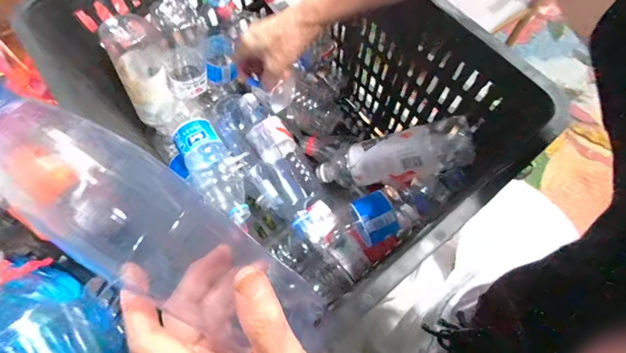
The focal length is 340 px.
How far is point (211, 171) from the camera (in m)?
0.465
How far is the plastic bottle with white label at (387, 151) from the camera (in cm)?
46.2
